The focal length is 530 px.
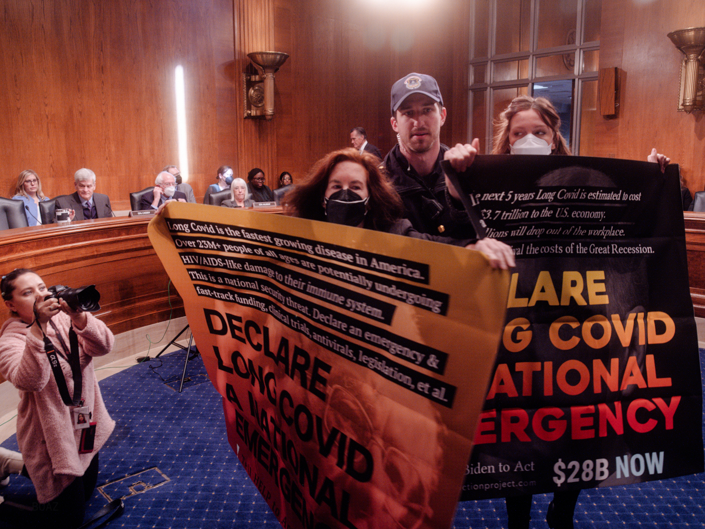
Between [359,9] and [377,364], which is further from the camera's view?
[359,9]

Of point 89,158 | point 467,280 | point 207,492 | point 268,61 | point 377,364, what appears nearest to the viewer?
point 467,280

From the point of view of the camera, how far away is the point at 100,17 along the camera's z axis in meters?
6.34

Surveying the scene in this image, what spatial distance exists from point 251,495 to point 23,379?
115 cm

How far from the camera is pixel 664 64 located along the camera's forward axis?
7285 millimetres

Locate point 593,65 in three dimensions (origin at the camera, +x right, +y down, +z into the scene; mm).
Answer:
(4092, -3383, 9039)

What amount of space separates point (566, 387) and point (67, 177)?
21.0 ft

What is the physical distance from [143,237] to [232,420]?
11.3 feet

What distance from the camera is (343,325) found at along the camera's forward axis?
95 cm

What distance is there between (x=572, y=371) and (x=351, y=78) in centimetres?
901

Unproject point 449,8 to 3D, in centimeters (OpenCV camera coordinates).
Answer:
(182, -480, 997)

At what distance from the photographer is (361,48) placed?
9609 mm

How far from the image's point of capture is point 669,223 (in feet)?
4.45

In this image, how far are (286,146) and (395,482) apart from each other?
828cm

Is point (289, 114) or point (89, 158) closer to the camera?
point (89, 158)

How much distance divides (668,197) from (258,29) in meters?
7.66

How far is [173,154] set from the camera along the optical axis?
7359 millimetres

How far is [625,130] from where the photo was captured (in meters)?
7.76

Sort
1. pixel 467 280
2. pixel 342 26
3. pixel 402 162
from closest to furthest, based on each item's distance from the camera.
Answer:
pixel 467 280 → pixel 402 162 → pixel 342 26

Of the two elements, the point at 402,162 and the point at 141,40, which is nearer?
the point at 402,162

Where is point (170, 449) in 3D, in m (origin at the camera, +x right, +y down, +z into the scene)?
(-1.03, 1.04, 2.99)

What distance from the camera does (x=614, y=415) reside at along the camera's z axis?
131 cm

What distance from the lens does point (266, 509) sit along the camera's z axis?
2457 mm
